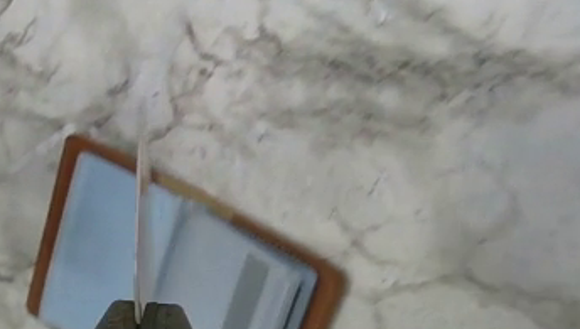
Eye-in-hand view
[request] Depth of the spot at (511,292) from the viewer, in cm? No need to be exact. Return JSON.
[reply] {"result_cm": 26}
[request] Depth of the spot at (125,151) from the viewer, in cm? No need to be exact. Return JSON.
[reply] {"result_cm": 35}
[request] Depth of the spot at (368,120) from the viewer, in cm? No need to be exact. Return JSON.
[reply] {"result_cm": 29}
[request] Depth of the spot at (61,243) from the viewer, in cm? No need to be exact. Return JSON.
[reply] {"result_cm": 36}
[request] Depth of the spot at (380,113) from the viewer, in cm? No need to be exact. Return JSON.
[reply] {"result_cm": 29}
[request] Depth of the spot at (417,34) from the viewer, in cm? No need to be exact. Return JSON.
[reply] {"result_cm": 28}
